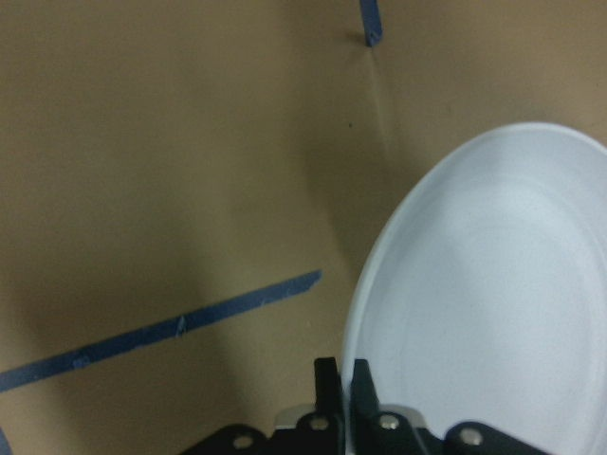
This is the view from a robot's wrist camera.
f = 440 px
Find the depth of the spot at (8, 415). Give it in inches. about 8.7 in
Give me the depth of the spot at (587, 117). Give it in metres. about 0.270 m
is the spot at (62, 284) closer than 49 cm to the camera yes
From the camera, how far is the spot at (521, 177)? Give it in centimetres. about 19.9 cm
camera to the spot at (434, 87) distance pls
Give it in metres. about 0.242 m
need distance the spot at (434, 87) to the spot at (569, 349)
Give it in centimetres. about 15.4 cm
